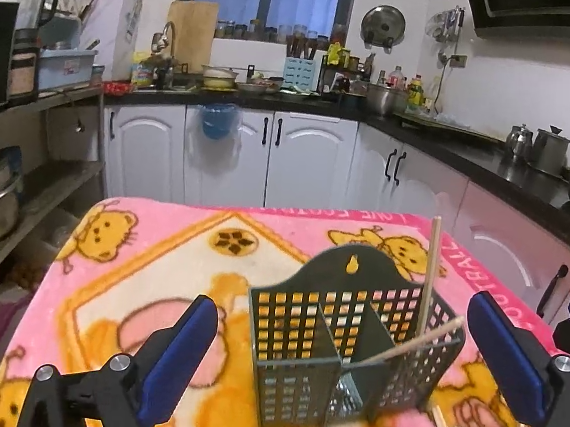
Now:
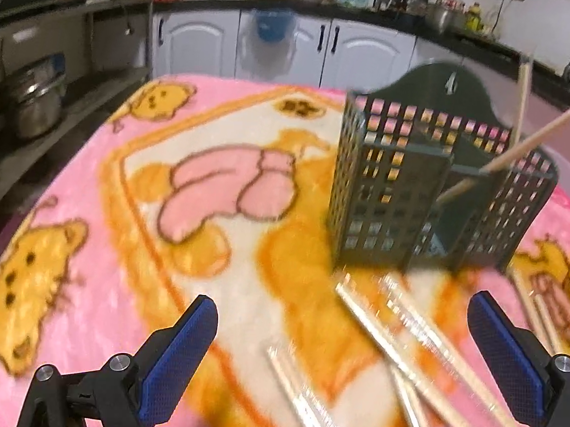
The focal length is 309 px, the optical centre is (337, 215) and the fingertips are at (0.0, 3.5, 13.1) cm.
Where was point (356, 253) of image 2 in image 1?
[277, 422]
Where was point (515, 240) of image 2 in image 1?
[432, 385]
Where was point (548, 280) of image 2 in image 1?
[473, 405]
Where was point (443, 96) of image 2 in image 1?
[345, 276]
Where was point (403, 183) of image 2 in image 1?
[302, 382]
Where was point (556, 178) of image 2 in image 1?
[466, 333]
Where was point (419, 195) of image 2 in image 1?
[320, 387]
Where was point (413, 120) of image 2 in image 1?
[317, 303]
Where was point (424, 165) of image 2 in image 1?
[317, 369]
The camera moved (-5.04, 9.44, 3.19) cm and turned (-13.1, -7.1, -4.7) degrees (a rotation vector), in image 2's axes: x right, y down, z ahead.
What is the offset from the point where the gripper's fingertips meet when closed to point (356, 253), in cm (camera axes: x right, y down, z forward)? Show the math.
Same point in image 1: (277, 422)
Lens distortion: too large to triangulate
Depth ≈ 23.3 cm
Right of the camera = (x - centre x) * depth / focal length = (356 - 337) * 23.3 / 309 = 1.4 cm
Down from the camera = (y - centre y) * depth / focal length = (253 - 215) * 23.3 / 309 = 2.9 cm
From the fingertips = (right, down, depth) - fingertips = (1.4, 2.9, 23.3) - (0.0, 3.5, 13.1) = (1.4, -0.6, 10.2) cm
Would the fingertips close on that exact spot? no
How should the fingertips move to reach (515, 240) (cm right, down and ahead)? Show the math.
Same point in image 1: (432, 385)
Lens distortion: too large to triangulate
Depth ≈ 25.1 cm
Right of the camera ≈ 16.4 cm
Down from the camera ≈ 2.3 cm
From the fingertips = (right, down, depth) - fingertips = (16.4, 2.3, 25.1) - (0.0, 3.5, 13.1) = (16.4, -1.2, 12.0) cm
Would the fingertips close on that exact spot? no
